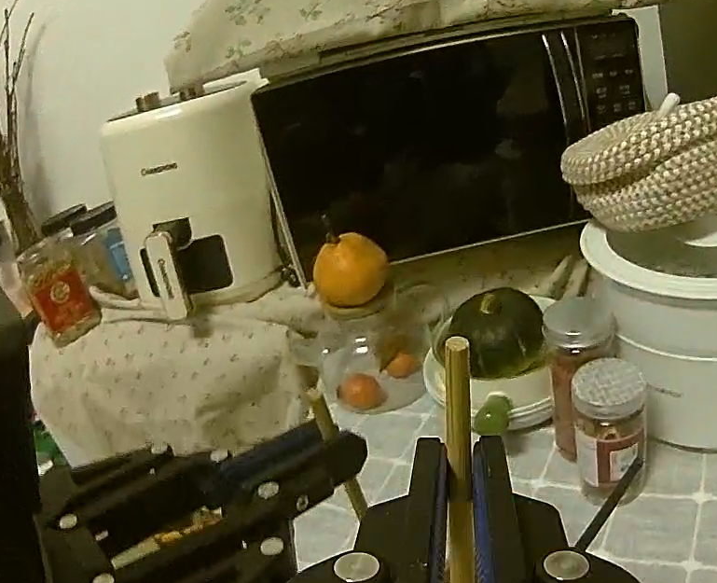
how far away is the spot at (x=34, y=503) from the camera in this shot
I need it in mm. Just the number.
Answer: 99
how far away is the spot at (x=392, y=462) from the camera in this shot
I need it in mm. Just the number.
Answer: 547
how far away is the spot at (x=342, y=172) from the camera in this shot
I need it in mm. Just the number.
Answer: 631
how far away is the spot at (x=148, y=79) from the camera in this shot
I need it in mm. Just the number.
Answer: 895
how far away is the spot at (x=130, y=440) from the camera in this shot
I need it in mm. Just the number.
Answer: 788
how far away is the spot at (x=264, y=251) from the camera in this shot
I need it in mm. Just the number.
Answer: 777
